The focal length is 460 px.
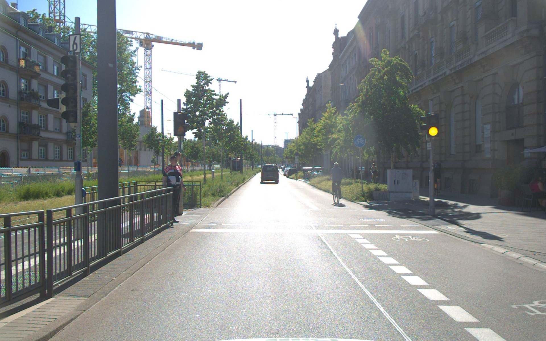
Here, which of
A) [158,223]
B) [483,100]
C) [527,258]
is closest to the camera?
[527,258]

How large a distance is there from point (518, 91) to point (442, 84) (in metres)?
7.74

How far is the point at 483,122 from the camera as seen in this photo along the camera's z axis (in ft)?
73.7

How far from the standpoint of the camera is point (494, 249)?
344 inches

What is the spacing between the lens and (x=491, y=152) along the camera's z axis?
70.2ft

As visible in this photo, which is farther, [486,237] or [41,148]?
[41,148]

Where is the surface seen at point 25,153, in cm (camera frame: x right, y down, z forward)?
(-2614, -147, 4768)

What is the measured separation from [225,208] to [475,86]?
14.4 metres

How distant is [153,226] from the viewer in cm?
986

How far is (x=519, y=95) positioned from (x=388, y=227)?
11.8 metres

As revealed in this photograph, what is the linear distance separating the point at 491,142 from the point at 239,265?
17.9 m

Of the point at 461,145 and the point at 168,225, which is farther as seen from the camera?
the point at 461,145

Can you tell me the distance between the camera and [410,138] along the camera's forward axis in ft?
78.3

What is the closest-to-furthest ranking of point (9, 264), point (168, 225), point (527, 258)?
point (9, 264)
point (527, 258)
point (168, 225)

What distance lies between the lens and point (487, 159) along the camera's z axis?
2198cm

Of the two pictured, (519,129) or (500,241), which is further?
(519,129)

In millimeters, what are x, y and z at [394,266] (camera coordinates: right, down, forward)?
(1843, 1477, 7221)

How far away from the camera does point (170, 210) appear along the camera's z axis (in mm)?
11668

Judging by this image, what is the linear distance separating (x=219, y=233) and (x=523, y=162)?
12626 mm

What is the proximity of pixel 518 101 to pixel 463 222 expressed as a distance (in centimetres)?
977

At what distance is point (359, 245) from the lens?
9.14 metres

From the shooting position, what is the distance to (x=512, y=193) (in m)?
17.1

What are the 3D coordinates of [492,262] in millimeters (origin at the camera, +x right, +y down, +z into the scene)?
(3567, 1494, 7626)
